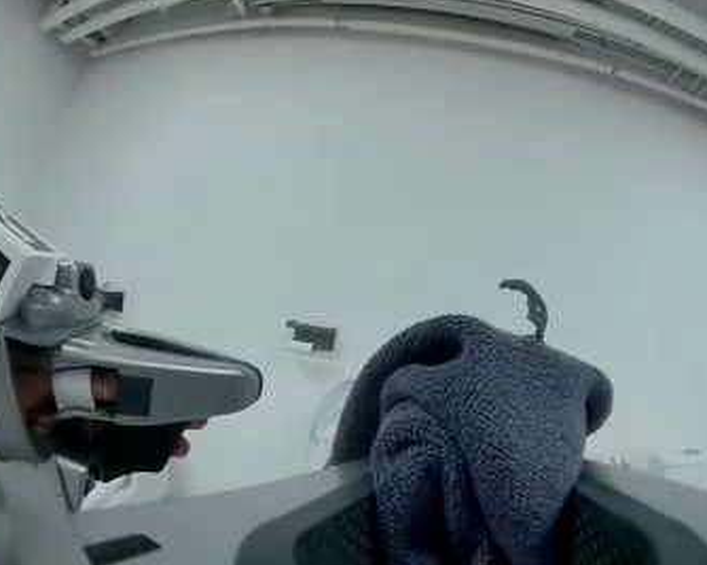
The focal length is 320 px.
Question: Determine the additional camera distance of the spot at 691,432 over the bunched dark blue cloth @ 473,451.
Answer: Roughly 2.5 ft.

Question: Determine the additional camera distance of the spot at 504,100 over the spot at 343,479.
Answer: Roughly 3.7 ft.

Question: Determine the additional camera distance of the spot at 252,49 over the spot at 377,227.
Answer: Roughly 0.8 ft.

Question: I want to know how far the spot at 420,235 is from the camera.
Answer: Roughly 4.0 ft.

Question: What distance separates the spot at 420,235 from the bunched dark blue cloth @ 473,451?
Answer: Roughly 4.0 ft.

